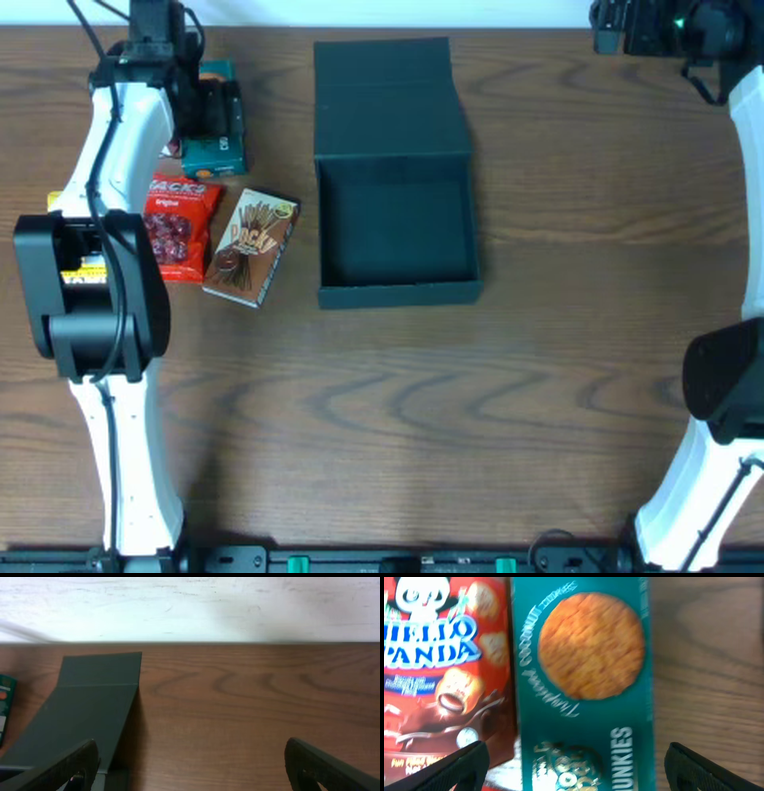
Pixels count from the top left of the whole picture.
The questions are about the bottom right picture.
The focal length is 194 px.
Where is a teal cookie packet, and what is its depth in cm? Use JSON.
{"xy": [583, 684], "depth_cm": 10.8}
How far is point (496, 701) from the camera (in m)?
0.12
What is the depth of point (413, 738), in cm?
10.7
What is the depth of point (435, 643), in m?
0.11
